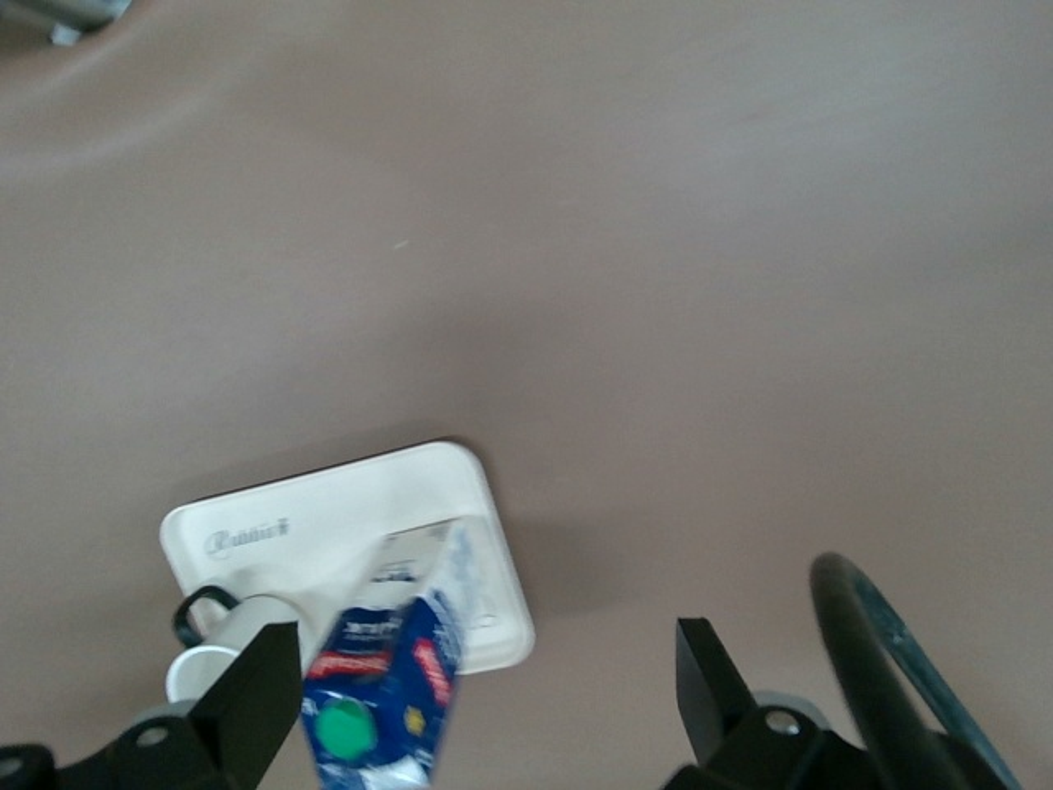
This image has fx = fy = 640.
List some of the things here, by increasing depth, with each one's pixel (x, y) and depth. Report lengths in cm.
metal object: [858, 626], 12.0 cm
blue milk carton: [379, 692], 36.3 cm
white mug: [191, 673], 52.4 cm
white plastic tray: [306, 540], 57.8 cm

